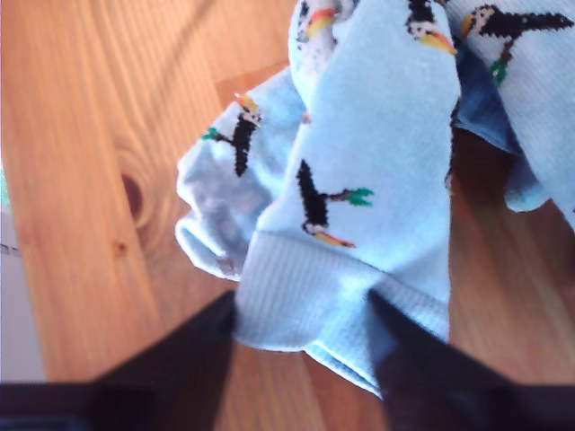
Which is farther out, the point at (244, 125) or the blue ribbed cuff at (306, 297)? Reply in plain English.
The point at (244, 125) is further.

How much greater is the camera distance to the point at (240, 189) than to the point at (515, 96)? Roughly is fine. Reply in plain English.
My estimate is 30 mm.

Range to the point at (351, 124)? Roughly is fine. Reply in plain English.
Its depth is about 101 mm.

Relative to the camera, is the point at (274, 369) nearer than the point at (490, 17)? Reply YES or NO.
NO

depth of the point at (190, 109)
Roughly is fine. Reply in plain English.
The point at (190, 109) sits about 158 mm away.

